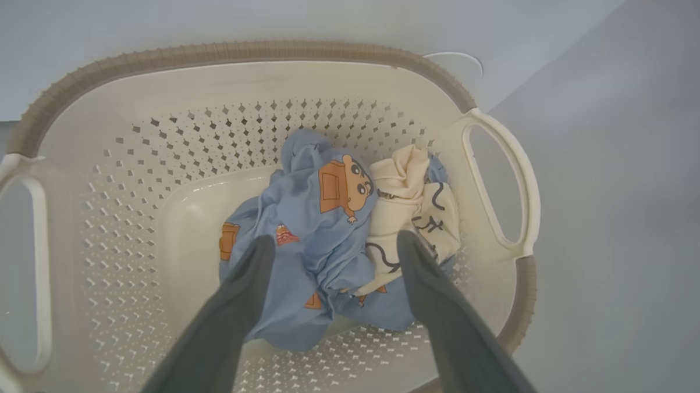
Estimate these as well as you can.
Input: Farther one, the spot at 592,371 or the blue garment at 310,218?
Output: The spot at 592,371.
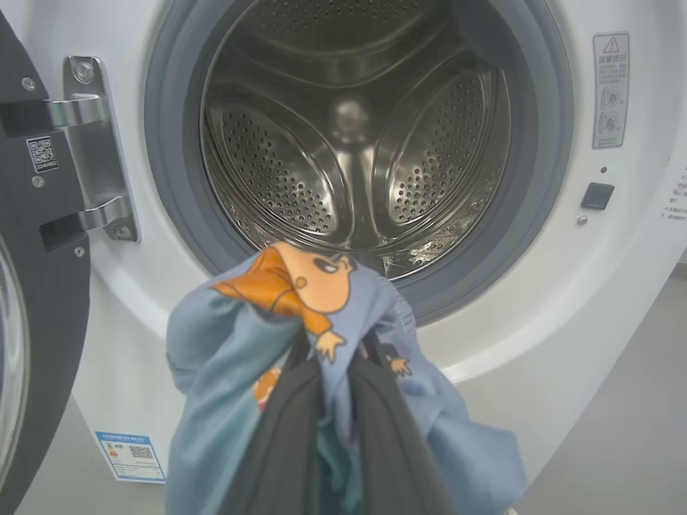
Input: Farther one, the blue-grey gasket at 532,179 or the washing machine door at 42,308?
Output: The blue-grey gasket.
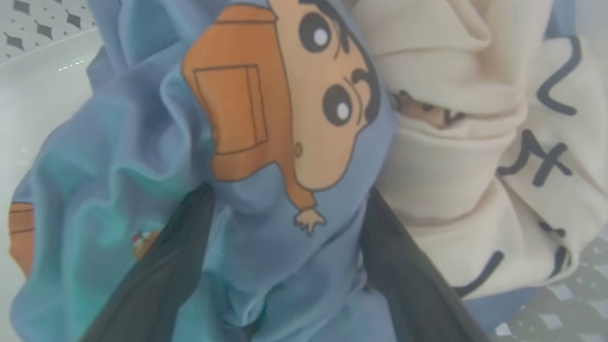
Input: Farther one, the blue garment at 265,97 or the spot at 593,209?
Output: The spot at 593,209.
